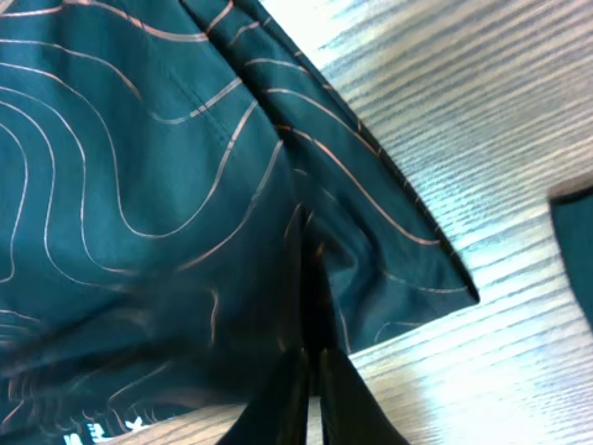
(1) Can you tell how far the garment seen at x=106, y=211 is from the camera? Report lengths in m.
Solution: 0.185 m
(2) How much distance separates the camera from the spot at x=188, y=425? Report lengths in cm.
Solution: 25.7 cm
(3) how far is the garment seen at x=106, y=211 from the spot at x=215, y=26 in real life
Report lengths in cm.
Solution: 9.5 cm
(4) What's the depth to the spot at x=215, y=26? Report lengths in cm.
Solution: 14.6 cm
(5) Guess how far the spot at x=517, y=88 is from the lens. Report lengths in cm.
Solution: 14.5 cm
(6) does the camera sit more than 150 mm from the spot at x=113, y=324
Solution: yes
